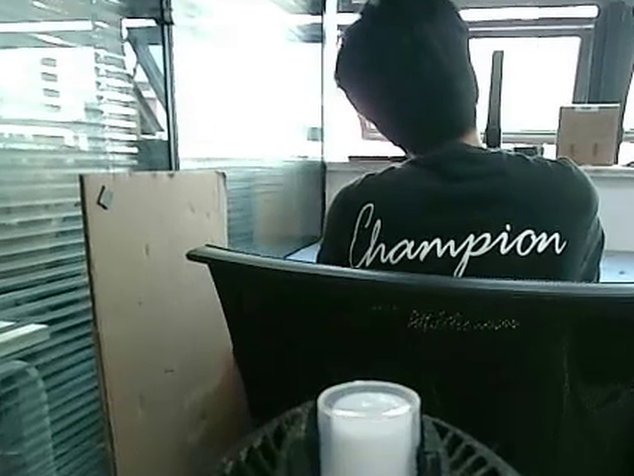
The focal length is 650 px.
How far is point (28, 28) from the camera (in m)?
1.03
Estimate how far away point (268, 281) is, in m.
0.61
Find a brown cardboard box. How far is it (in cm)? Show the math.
Pixel: (589, 129)
Edges: (558, 135), (618, 135)
Size in the image = 618 - 558 = 60 px
Actual size: about 17.4 cm
Depth = focal length * actual size / size in the image = 650 * 17.4 / 60 = 188.5 cm
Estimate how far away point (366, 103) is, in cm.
91.5
